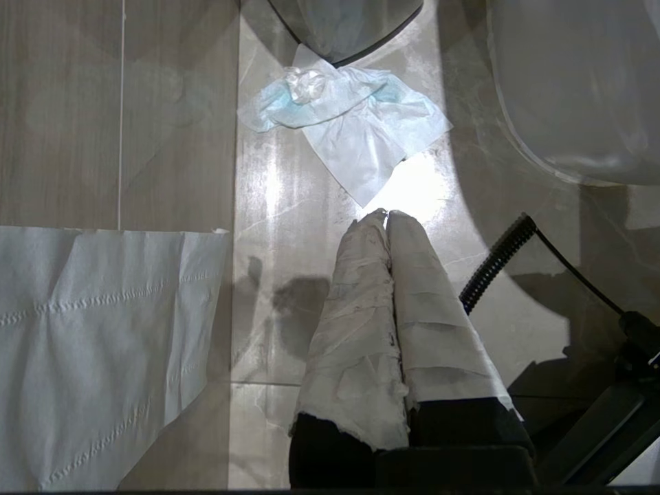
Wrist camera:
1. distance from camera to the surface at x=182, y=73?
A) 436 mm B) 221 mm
A)
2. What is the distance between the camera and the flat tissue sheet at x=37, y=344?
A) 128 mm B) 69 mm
A)
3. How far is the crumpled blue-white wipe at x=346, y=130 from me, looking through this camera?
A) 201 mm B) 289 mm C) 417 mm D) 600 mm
D)
